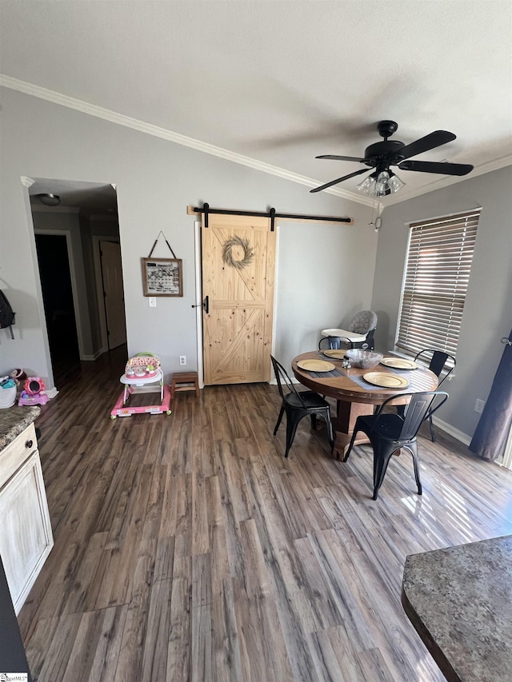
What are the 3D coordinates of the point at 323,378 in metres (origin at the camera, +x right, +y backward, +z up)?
(0.53, -2.23, -0.29)

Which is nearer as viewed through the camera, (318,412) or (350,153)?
(318,412)

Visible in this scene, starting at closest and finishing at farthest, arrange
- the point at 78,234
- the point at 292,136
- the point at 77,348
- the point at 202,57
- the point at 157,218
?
the point at 202,57, the point at 292,136, the point at 157,218, the point at 78,234, the point at 77,348

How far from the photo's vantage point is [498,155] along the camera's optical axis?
2357 millimetres

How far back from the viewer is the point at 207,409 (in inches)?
130

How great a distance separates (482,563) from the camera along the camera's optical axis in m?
0.63

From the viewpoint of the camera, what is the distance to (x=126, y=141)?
3.16 meters

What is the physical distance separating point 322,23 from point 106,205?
3840mm

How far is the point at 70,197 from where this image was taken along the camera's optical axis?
3820 millimetres

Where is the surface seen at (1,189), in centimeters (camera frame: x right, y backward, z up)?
(-269, -301, 159)

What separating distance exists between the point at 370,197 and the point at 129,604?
459 cm

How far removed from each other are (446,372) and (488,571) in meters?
2.81

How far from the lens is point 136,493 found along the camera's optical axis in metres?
2.03

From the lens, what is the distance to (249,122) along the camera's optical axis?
8.77 feet

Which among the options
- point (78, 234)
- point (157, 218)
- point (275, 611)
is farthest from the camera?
point (78, 234)

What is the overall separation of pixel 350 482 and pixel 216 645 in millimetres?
1345

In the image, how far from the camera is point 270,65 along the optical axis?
1913 mm

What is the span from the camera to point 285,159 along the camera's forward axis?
3.26 m

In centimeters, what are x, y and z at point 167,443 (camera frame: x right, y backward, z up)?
(-82, -264, -95)

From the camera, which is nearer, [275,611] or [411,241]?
[275,611]

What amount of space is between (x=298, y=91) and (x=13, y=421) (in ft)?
8.86

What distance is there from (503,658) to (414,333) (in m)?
3.40

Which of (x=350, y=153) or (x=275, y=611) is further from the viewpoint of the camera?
(x=350, y=153)
